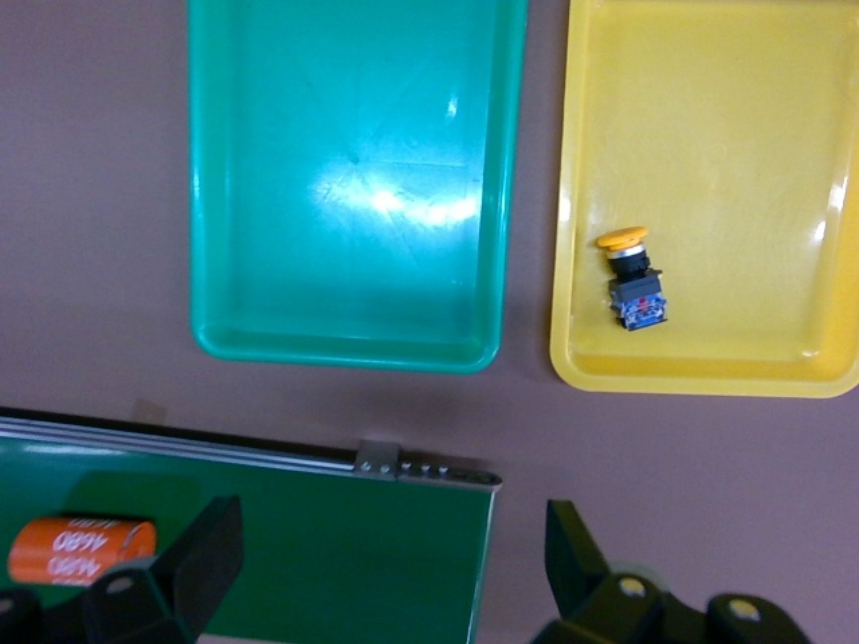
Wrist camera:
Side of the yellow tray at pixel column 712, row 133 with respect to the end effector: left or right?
right
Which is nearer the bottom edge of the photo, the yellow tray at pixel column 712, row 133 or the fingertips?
the fingertips
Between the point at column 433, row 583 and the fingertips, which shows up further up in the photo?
the fingertips
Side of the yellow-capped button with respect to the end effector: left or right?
right
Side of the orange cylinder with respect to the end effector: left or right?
left
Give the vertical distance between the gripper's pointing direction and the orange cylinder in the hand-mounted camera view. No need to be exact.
13cm down
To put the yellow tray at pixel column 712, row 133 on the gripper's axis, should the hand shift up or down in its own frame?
up
